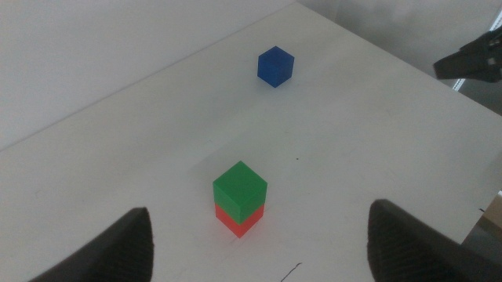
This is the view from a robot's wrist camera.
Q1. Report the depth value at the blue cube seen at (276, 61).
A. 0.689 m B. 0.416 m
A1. A.

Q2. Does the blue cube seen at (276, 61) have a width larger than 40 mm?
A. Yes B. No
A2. A.

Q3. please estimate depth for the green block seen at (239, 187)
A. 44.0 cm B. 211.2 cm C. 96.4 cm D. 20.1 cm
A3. A.

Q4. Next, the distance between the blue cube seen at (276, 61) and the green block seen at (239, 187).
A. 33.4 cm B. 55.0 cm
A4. A.

